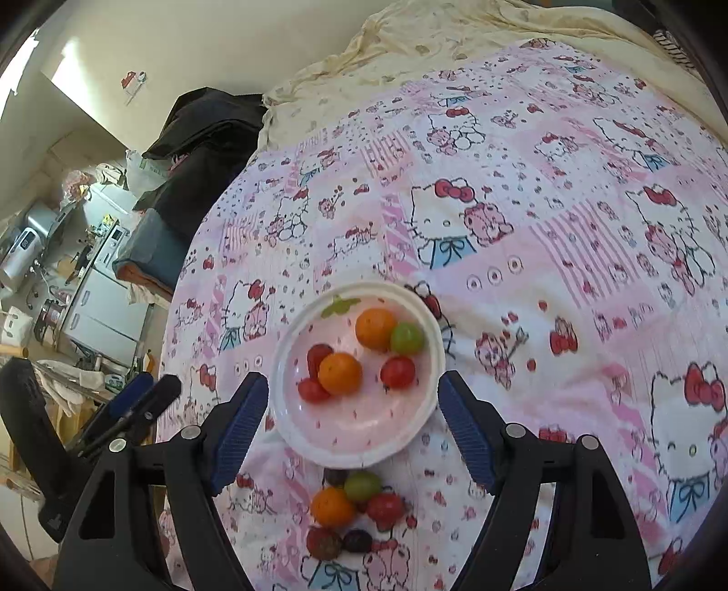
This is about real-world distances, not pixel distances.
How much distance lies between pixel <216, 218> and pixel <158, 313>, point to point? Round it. That's roughly 86in.
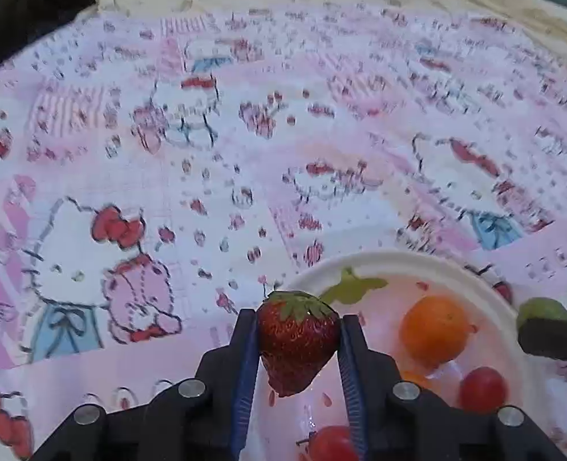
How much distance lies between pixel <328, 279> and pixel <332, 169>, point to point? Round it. That's roughly 4in.
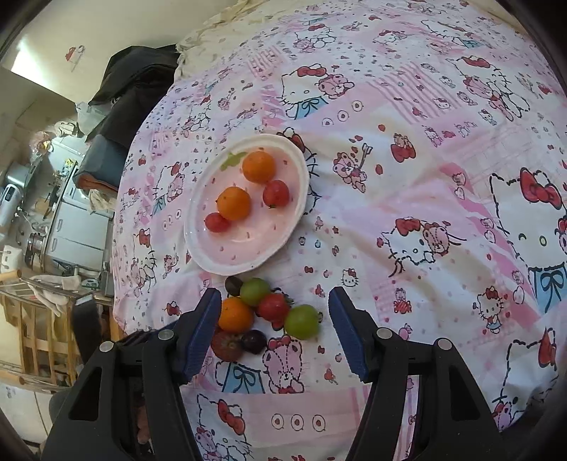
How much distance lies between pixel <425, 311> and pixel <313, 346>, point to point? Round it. That's roughly 4in.
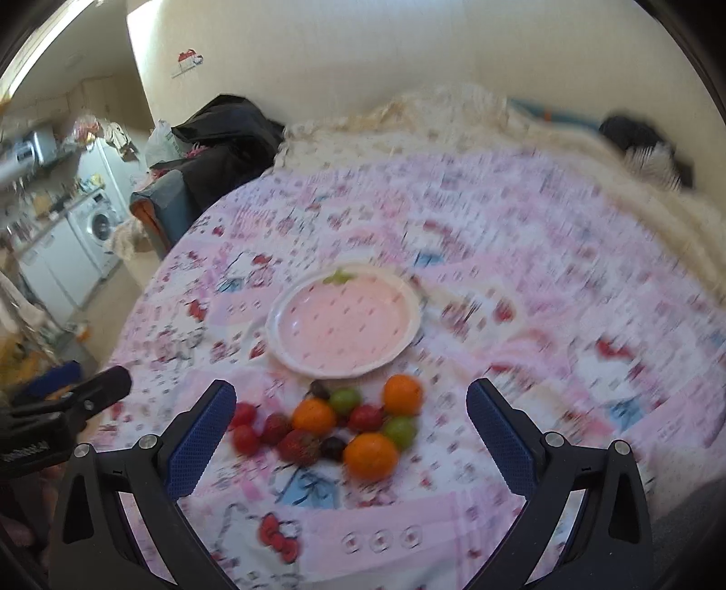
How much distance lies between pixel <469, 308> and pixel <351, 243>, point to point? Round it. That's roughly 10in.
